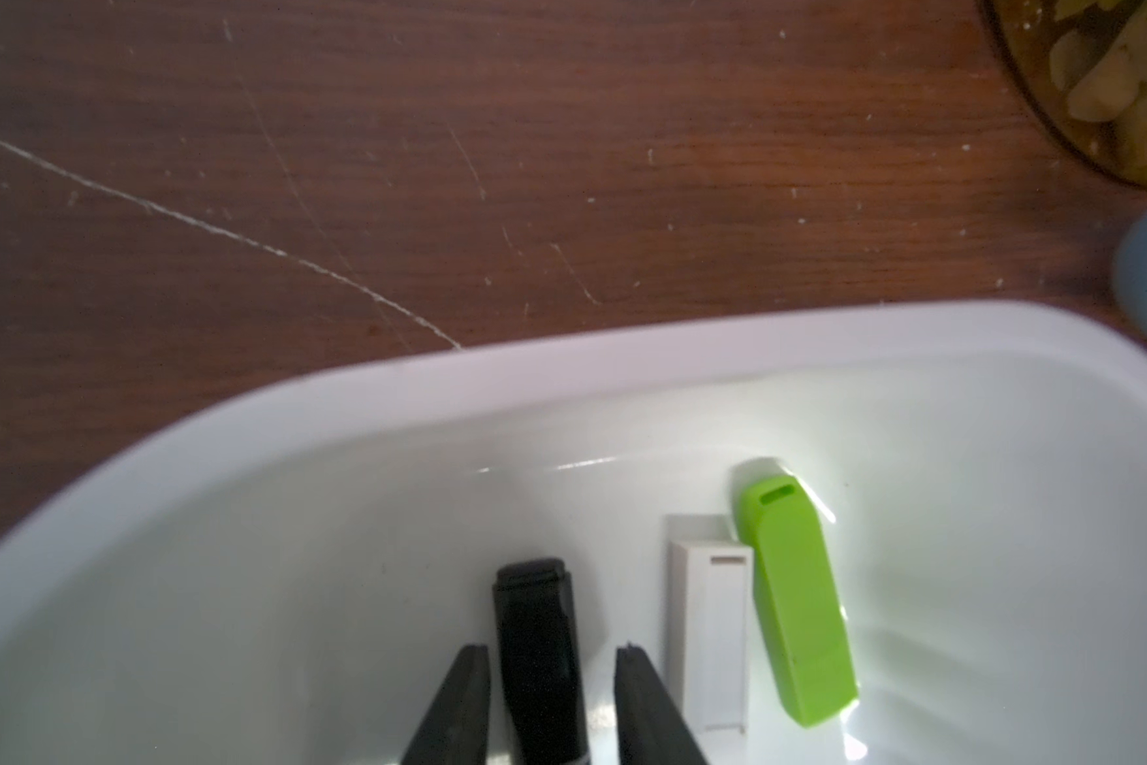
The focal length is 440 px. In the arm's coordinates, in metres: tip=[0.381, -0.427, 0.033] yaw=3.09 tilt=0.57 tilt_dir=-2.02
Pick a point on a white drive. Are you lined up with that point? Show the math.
White drive: pixel (711, 633)
Where the gripper would land: (555, 648)
Error right in the image ≈ 0.037 m
Error up in the image ≈ 0.001 m
Image right, in the arm's axes = (cos(yaw), sin(yaw)) = (cos(3.09), sin(3.09)) = (-0.999, 0.052)
Image up, in the arm's axes = (-sin(yaw), cos(yaw)) = (-0.052, -0.999)
Move = error right × image right + error up × image up = 0.037 × (-0.999, 0.052) + 0.001 × (-0.052, -0.999) = (-0.037, 0.001) m
Target = tip + move = (0.381, -0.427) + (-0.037, 0.001) = (0.344, -0.426) m
Length of the move = √((-0.037)² + 0.001²) = 0.037 m
Lined up (within 0.02 m)? 0.037 ≥ 0.02, so no
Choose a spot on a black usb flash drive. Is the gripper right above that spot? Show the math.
Black usb flash drive: pixel (538, 633)
Where the gripper would land: (555, 648)
Error right in the image ≈ -0.004 m
Error up in the image ≈ 0.005 m
Image right, in the arm's axes = (cos(yaw), sin(yaw)) = (cos(3.09), sin(3.09)) = (-0.999, 0.052)
Image up, in the arm's axes = (-sin(yaw), cos(yaw)) = (-0.052, -0.999)
Move = error right × image right + error up × image up = -0.004 × (-0.999, 0.052) + 0.005 × (-0.052, -0.999) = (0.004, -0.005) m
Target = tip + move = (0.381, -0.427) + (0.004, -0.005) = (0.385, -0.432) m
Length of the move = √(0.004² + (-0.005)²) = 0.006 m
Lined up (within 0.02 m)? 0.006 < 0.02, so yes
